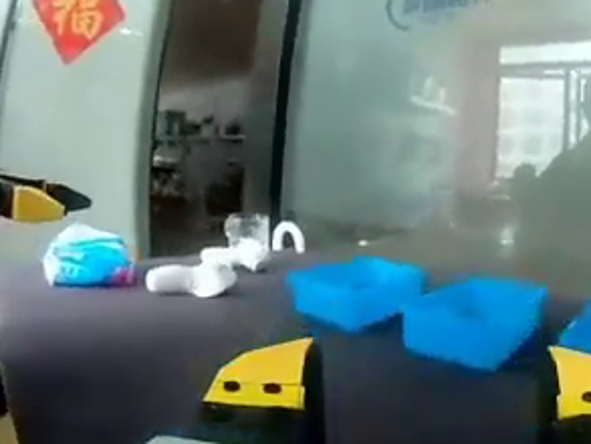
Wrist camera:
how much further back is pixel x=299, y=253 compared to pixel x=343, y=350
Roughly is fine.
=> The offset in depth of pixel x=299, y=253 relative to pixel x=343, y=350 is 481mm.
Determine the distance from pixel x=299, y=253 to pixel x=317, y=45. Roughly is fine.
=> The real-world distance between pixel x=299, y=253 and pixel x=317, y=45 is approximately 487mm.
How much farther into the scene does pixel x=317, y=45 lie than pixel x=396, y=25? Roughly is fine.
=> Behind pixel x=396, y=25, at a greater camera distance, sits pixel x=317, y=45, by 172mm.
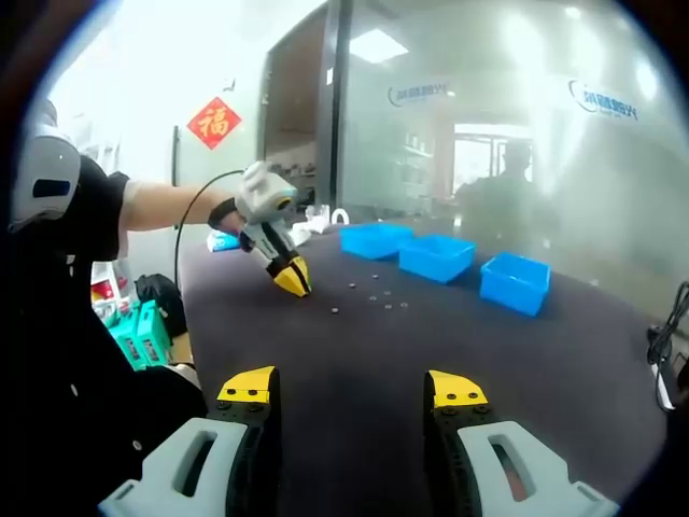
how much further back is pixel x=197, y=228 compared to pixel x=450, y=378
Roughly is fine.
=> The offset in depth of pixel x=197, y=228 relative to pixel x=450, y=378 is 1312mm.
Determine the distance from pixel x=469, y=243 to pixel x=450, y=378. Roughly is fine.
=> The real-world distance between pixel x=469, y=243 and pixel x=450, y=378 is approximately 451mm.
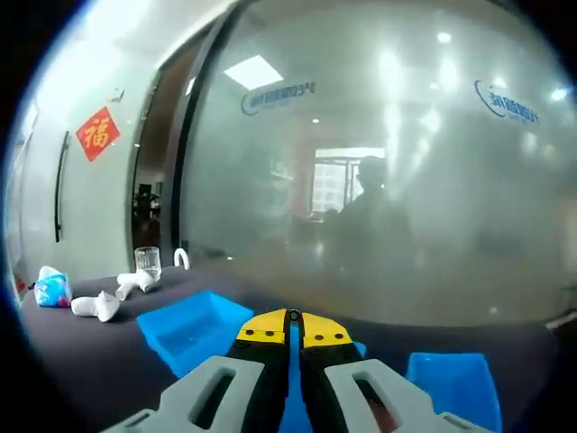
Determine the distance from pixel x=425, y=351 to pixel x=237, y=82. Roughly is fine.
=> The real-world distance between pixel x=425, y=351 and pixel x=237, y=82 is approximately 879mm.
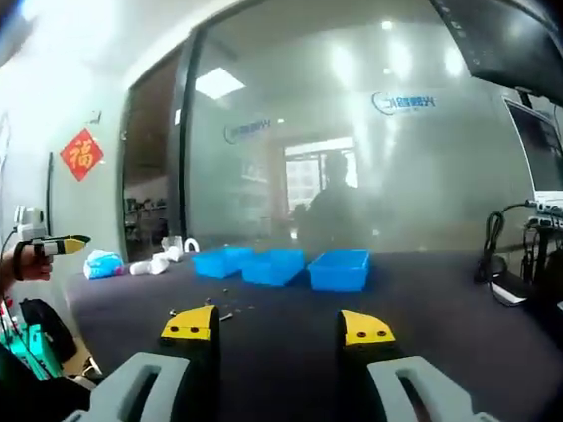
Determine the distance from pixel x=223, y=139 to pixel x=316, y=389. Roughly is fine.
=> The real-world distance between pixel x=223, y=139 and pixel x=316, y=389 is approximately 951mm.
